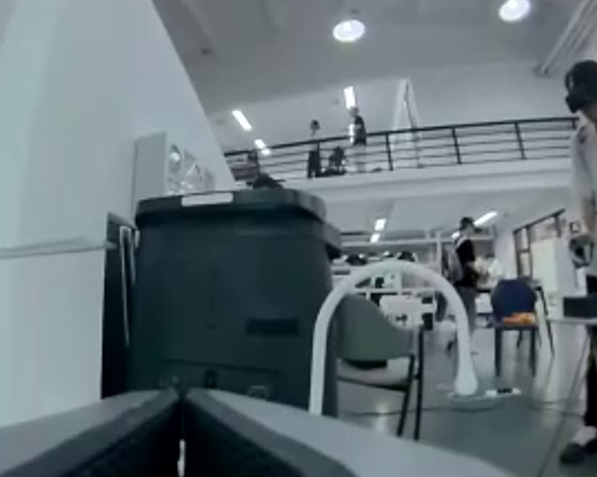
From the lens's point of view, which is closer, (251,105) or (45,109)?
(45,109)

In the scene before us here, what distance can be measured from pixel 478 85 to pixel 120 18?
655.1 cm

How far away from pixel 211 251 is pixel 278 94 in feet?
18.93

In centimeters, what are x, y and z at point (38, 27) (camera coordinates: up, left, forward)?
(46.3, 52.1, 49.1)

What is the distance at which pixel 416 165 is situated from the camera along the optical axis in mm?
5908

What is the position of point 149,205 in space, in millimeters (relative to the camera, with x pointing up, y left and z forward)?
(83, 365, 774)

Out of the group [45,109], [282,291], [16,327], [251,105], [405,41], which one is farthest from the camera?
[251,105]

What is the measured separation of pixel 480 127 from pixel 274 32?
3.89 m

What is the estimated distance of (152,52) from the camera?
235.2 centimetres

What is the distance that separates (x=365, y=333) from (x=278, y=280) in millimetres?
651

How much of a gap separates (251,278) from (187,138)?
7.572 feet

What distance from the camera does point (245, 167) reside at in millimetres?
6151

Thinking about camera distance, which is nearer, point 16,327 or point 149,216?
point 16,327

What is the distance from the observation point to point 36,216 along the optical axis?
0.47 metres

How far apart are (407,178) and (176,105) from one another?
165.05 inches

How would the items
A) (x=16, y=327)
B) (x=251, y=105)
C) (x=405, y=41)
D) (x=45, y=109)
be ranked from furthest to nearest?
(x=251, y=105) > (x=405, y=41) > (x=45, y=109) > (x=16, y=327)

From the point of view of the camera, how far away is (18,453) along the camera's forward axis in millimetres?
47

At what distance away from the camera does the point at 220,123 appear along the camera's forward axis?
20.440ft

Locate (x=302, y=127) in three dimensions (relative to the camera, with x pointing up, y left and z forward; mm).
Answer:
(2130, -147, 6442)

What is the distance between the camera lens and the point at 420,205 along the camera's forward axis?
6.09m

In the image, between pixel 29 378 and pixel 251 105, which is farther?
pixel 251 105

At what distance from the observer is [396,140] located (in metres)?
6.03

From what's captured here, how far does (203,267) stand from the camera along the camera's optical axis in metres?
0.80
